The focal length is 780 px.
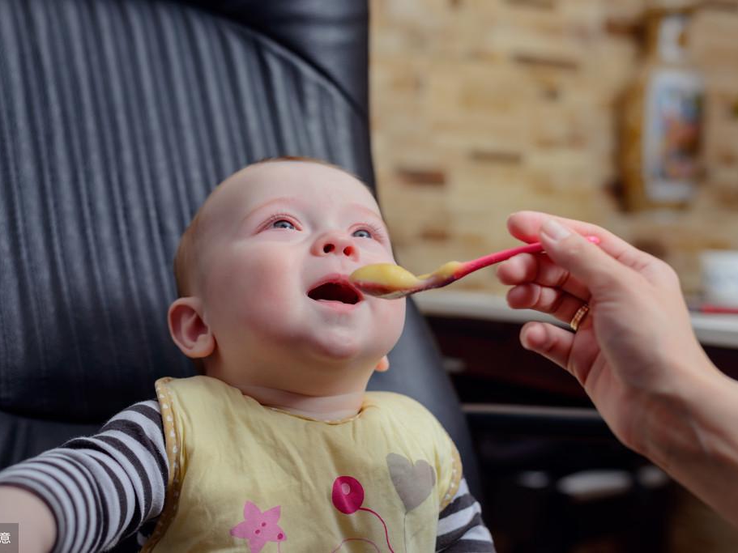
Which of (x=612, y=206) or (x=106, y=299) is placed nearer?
(x=106, y=299)

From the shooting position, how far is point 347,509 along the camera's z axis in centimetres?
69

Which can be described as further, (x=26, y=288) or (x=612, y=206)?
(x=612, y=206)

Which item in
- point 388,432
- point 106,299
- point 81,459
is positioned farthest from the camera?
point 106,299

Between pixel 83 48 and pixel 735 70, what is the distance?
1589 millimetres

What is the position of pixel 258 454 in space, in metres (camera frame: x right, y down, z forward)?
(-0.10, 0.16, 0.68)

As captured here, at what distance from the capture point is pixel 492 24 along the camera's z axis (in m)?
1.70

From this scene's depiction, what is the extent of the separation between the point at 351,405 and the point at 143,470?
22 cm

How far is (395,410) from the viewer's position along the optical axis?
2.58 ft

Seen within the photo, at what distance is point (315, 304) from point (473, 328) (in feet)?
2.40

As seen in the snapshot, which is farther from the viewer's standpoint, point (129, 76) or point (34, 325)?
point (129, 76)

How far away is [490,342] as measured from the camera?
1.34 meters

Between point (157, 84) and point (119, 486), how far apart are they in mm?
607

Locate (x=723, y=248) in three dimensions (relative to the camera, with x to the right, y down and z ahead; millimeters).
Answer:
(855, -66, 1889)

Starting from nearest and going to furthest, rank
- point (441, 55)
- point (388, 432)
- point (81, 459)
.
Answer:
point (81, 459), point (388, 432), point (441, 55)

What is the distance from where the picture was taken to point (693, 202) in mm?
1841

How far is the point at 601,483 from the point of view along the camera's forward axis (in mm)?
1529

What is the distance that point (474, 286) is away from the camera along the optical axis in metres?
1.72

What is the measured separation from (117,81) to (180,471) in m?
0.56

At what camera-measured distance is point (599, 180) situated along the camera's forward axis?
182 cm

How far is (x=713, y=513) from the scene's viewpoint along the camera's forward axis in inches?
69.0

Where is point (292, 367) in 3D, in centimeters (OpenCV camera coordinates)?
(-7, 8, 69)

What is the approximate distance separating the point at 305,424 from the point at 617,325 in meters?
0.29
